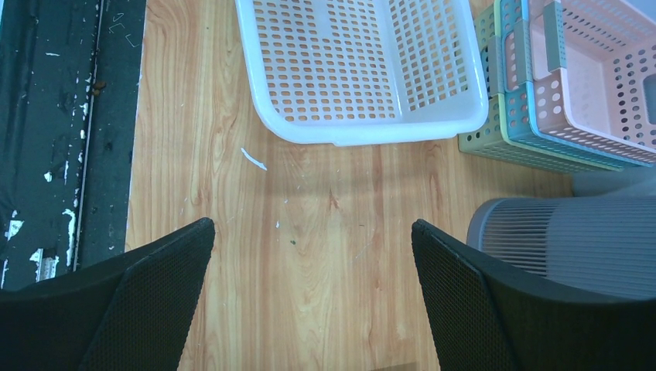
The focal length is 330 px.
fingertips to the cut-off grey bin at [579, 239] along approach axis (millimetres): 104
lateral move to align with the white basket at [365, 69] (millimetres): right 57
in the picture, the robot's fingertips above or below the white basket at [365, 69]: below
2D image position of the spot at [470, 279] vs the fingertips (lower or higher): lower
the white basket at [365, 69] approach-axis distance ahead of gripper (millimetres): 304
